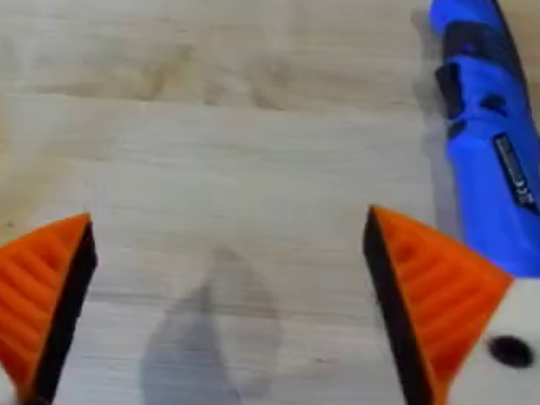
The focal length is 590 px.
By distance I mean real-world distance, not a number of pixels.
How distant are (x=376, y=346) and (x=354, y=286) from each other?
36 millimetres

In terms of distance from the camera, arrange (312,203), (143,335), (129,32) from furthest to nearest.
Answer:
(129,32) > (312,203) > (143,335)

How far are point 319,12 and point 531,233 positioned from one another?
0.205 meters

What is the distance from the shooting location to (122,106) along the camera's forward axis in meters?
0.390

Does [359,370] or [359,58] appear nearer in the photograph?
[359,370]

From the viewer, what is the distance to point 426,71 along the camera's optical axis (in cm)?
40.7

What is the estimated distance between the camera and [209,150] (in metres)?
0.383

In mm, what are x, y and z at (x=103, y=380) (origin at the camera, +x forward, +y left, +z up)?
(337, 97, -103)

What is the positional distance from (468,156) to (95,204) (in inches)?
8.97

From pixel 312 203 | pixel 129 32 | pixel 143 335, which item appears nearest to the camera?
pixel 143 335

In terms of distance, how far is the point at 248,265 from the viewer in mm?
361

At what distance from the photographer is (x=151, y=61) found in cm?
40.1

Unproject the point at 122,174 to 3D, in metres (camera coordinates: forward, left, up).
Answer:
(0.375, 0.096, 0.018)

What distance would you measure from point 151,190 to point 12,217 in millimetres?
91

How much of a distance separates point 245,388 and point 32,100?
23.5cm

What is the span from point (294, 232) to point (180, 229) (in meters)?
0.071

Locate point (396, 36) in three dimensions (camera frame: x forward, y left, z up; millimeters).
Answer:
(414, -86, 115)

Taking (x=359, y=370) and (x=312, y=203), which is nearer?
(x=359, y=370)

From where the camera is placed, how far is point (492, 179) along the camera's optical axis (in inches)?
13.39

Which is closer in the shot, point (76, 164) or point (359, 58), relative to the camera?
point (76, 164)

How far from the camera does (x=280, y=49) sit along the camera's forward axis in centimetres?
40.8

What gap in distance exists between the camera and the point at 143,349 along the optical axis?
34.3 centimetres

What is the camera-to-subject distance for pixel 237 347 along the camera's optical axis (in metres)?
0.346
